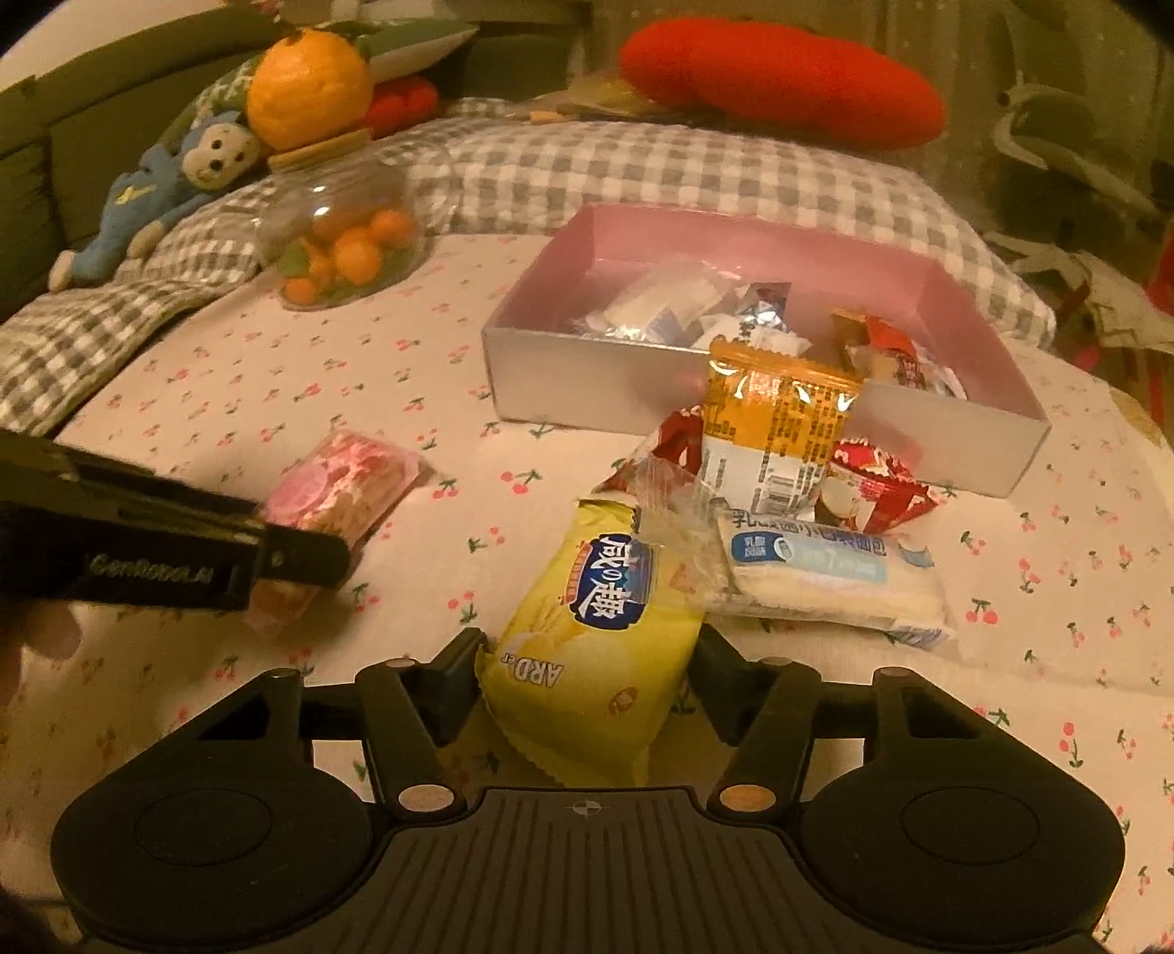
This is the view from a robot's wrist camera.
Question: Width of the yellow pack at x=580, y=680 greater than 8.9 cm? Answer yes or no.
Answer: no

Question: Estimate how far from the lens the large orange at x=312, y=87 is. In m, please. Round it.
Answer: Around 0.26 m.

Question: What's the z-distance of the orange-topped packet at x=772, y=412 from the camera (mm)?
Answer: I'd estimate 165 mm.

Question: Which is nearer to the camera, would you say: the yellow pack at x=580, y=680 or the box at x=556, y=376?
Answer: The yellow pack, I think.

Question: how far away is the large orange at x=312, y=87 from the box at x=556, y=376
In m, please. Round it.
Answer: Around 0.29 m, point to point.

